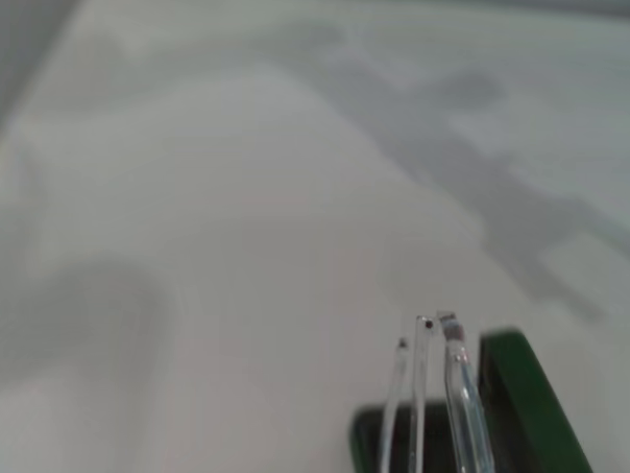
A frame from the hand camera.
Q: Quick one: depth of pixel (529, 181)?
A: about 0.484 meters
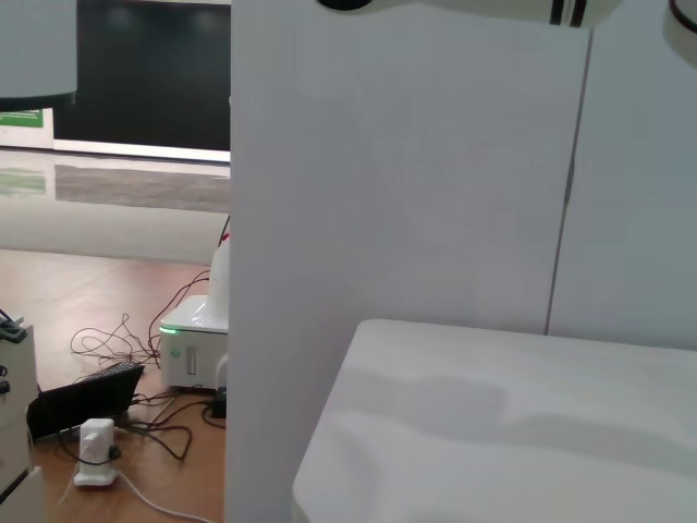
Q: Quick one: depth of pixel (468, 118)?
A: about 0.734 meters
